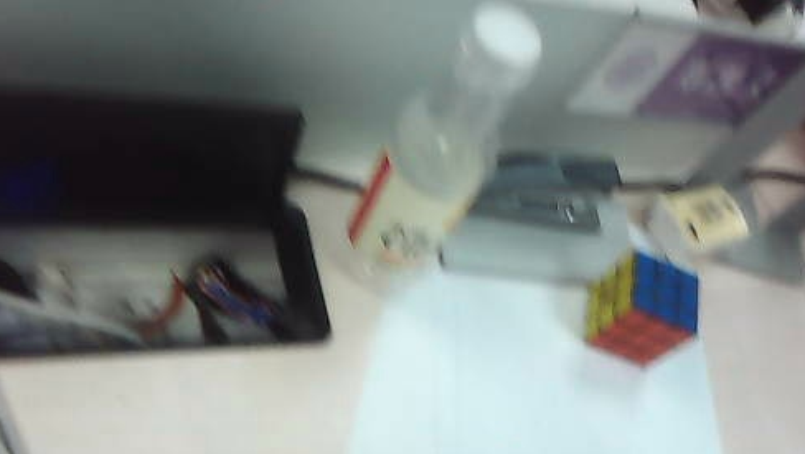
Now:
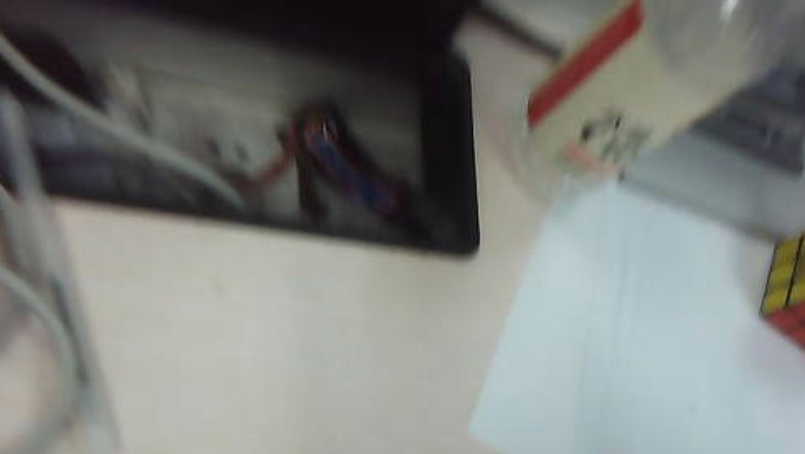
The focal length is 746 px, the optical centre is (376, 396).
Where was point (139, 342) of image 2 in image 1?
[66, 450]
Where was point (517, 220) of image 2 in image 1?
[359, 311]
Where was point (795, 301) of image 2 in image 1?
[604, 326]
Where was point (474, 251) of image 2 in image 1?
[328, 339]
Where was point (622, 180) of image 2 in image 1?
[445, 267]
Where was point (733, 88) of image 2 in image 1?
[467, 184]
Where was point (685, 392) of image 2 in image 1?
[529, 415]
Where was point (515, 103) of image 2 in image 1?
[341, 229]
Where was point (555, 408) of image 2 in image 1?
[415, 445]
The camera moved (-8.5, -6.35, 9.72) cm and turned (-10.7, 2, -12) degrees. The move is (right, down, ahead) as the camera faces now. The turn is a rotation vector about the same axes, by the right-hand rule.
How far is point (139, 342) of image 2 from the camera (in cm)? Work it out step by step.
In image 1: (66, 450)
Lens distortion: small
Corrected for the turn = (66, 450) rotated by (10.7, -2, 12) degrees = (41, 240)
Shift in y = 240 - 342 = -102 px
Pixels from centre = 240 - 396 = -156 px
Depth = (focal length · move down - pixels from centre · move ahead) / shift = (746 · (-6.35) - (-156) · 9.72) / (-102) = (-4737.1 - (-1516.32)) / (-102) = -3220.78 / (-102) = 31.6 cm
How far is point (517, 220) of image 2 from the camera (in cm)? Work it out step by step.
In image 1: (359, 311)
Lens distortion: small
Corrected for the turn = (359, 311) rotated by (10.7, -2, 12) degrees = (366, 161)
Shift in x = 366 - 517 = -151 px
Pixels from centre = 366 - 376 = -10 px
Depth = (focal length · move right - pixels from centre · move ahead) / shift = (746 · (-8.5) - (-10) · 9.72) / (-151) = (-6341 - (-97.2)) / (-151) = -6243.8 / (-151) = 41.3 cm
